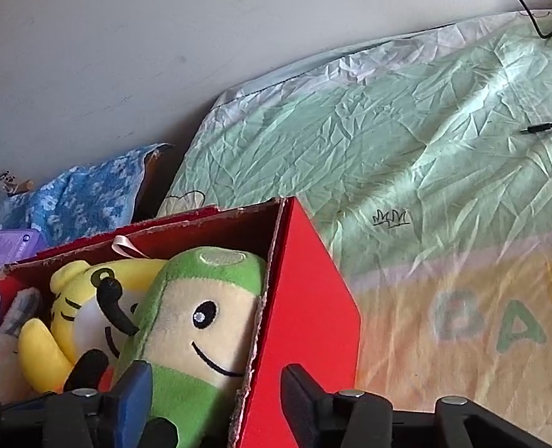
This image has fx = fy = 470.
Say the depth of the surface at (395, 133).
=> 45.7 cm
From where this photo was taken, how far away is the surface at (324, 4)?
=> 56.3 cm
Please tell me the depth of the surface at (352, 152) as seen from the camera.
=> 46.6 cm
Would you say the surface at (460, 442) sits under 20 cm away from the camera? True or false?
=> true
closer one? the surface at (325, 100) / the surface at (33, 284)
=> the surface at (33, 284)
